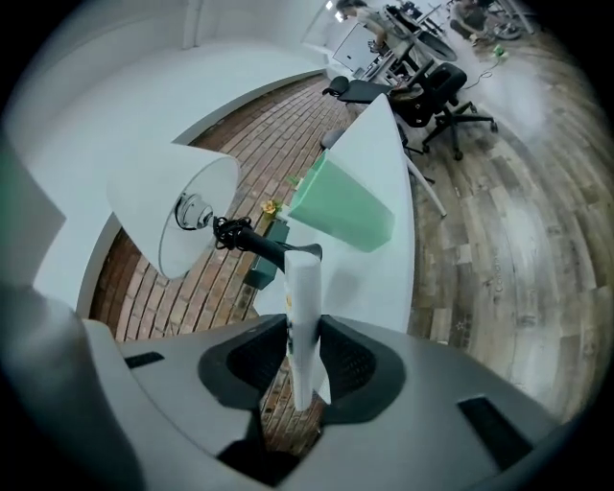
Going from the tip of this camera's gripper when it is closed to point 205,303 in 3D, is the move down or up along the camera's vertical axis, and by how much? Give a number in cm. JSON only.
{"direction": "down", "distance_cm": 19.5}

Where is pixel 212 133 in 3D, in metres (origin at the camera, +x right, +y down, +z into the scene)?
(-0.553, -0.663, 0.669)

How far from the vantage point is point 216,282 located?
0.549m

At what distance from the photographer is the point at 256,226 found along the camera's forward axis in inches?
27.02

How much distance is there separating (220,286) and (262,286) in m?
0.202

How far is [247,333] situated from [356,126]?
0.716 meters

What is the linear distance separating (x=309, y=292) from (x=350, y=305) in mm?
102

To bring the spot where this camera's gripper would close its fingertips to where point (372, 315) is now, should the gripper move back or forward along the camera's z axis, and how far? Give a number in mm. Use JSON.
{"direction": "forward", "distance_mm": 33}

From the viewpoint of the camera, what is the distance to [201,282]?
522 mm

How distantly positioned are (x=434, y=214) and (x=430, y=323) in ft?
2.259

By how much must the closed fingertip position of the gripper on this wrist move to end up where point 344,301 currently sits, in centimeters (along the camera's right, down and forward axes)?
(6.0, 2.3, 7.3)

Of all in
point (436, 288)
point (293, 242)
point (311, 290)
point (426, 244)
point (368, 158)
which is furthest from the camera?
point (426, 244)

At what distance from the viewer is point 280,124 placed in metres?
0.939

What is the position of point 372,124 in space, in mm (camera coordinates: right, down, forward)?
(212, -370, 352)

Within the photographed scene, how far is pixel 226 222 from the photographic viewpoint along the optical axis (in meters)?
0.222

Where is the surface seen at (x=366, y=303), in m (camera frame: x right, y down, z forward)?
(0.070, 0.068, 0.151)

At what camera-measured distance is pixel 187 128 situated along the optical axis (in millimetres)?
474

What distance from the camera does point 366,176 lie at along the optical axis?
26.8cm

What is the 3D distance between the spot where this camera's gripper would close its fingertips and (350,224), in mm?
100

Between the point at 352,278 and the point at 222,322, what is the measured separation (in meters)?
0.598

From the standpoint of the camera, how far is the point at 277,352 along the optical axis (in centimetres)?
9.4

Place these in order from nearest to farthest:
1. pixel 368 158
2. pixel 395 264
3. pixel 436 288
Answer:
pixel 395 264
pixel 368 158
pixel 436 288

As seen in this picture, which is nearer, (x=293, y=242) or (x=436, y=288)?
(x=293, y=242)

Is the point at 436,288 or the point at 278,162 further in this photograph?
the point at 278,162

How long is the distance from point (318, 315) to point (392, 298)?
0.083m

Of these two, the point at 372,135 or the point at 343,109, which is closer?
the point at 372,135

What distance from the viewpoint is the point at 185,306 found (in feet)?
1.534
